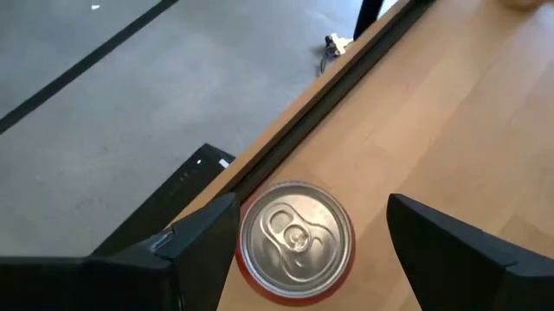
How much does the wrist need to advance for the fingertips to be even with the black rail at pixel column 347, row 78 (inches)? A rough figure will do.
It's 8in.
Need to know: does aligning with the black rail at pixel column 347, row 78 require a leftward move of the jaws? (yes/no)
No
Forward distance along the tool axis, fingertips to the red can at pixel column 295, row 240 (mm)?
The red can at pixel column 295, row 240 is 12mm ahead.
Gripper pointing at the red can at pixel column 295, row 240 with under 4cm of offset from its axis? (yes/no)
Yes
